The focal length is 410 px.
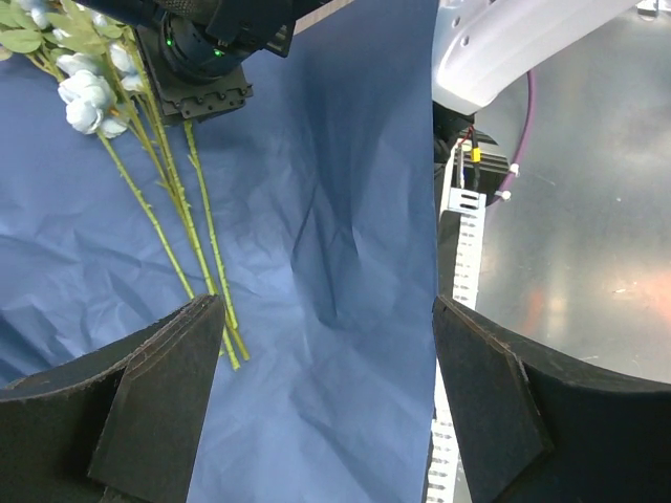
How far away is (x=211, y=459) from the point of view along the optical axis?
14.48 inches

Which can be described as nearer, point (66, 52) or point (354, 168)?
point (354, 168)

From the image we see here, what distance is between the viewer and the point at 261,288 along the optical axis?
1.336 feet

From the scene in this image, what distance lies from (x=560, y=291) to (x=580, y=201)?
10.2 centimetres

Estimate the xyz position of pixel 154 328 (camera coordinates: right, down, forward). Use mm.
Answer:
(-48, 20, 109)

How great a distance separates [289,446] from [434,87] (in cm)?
32.3

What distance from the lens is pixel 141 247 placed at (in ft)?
1.353

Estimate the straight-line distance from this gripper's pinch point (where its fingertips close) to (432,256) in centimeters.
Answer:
18.4

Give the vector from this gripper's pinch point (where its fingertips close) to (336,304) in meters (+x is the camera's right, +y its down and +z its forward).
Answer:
(0.003, 0.029, 0.233)

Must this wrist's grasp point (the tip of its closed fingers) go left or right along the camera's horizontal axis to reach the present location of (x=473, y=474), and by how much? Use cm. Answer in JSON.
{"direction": "right", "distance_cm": 4.0}

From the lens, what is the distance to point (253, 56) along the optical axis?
0.448 metres

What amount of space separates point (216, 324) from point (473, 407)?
0.281ft

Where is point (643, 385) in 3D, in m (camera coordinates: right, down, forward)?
(0.051, 0.022, 0.068)

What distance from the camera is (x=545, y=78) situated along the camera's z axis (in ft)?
1.538

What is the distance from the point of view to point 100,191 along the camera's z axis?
42.4 centimetres

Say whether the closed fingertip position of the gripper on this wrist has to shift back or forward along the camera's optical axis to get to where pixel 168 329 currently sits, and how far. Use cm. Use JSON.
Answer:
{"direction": "back", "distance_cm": 4.2}

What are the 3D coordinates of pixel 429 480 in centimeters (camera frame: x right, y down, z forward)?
(8.4, 20.4, 36.8)

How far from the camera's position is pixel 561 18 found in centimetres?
22.2

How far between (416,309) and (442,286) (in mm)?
82

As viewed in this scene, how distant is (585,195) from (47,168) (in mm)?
568

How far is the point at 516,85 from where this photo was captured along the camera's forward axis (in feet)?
1.530

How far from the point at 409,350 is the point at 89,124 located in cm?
38.2

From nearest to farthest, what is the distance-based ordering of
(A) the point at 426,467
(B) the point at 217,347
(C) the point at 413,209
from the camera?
(B) the point at 217,347
(C) the point at 413,209
(A) the point at 426,467

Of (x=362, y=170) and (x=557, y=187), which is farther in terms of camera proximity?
(x=557, y=187)

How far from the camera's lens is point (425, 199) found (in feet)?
1.004

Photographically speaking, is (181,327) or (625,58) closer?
(181,327)

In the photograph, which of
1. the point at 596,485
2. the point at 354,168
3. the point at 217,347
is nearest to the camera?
the point at 596,485
